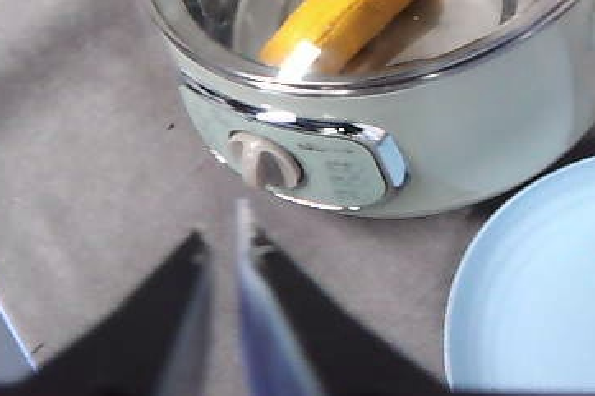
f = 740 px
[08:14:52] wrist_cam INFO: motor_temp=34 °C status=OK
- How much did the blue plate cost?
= I can't tell the plate's price from the photo.
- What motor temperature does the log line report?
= 34 °C
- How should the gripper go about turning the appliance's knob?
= Close the jaws gently on the raised ridge of the knob and rotate it slowly, without pushing the pot.
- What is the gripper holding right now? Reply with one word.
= Nothing
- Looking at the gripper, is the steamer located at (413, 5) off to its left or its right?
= right
